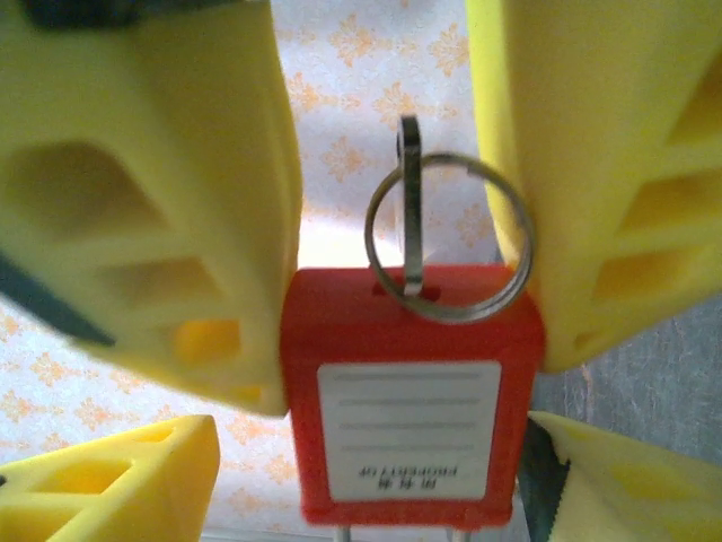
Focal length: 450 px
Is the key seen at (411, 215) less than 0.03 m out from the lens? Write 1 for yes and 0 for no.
0
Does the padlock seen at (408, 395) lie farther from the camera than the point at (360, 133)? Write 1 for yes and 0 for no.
0
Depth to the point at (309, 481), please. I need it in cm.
7.3 cm
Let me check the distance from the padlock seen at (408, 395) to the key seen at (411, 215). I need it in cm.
2.6 cm
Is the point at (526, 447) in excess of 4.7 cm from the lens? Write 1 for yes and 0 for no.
1
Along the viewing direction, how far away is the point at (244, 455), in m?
0.719 m
